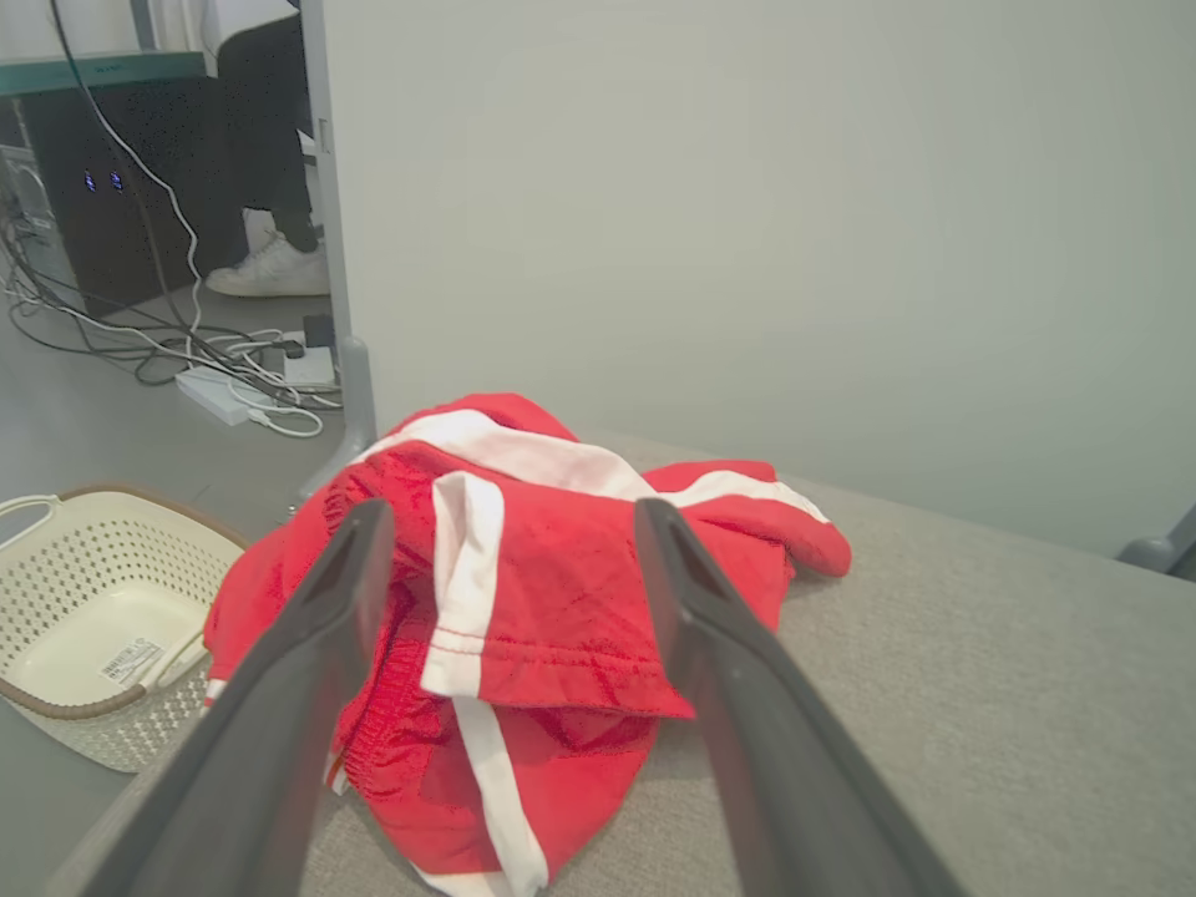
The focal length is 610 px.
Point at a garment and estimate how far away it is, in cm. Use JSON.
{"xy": [536, 622], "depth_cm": 18.0}
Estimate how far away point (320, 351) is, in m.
1.215
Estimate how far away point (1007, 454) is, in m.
0.622
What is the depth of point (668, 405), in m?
0.728
